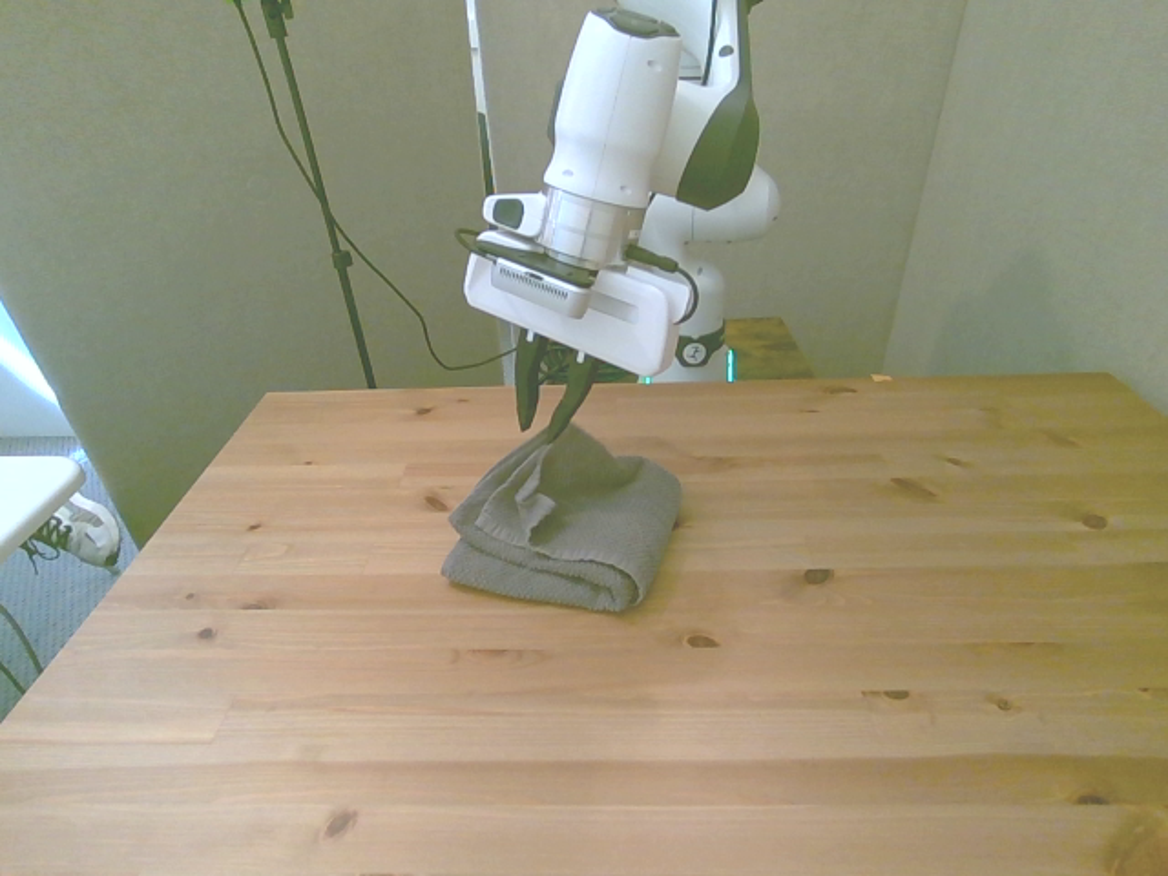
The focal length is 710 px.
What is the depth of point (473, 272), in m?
0.637
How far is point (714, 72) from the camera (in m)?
0.656
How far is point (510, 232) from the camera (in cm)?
60.0
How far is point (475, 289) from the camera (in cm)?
64.2
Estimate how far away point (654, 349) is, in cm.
57.6
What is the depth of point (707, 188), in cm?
61.3
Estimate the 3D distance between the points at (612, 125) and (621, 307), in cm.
13.7
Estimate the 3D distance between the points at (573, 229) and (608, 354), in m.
0.106
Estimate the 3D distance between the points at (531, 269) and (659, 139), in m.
0.148
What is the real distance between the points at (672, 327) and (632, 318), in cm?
3.6
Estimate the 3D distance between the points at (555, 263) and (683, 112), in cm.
16.8
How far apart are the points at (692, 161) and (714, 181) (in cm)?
2.5
